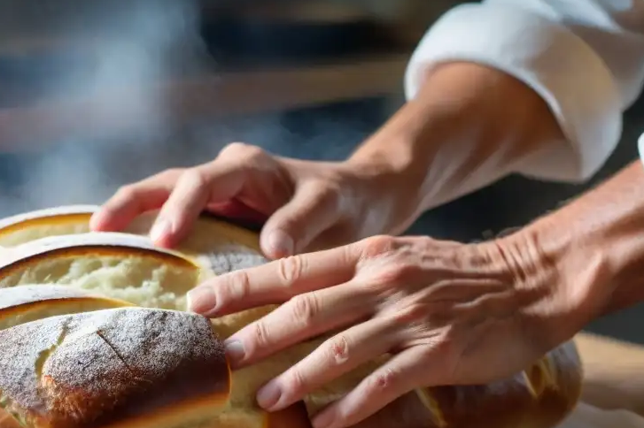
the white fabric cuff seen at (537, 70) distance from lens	101 cm
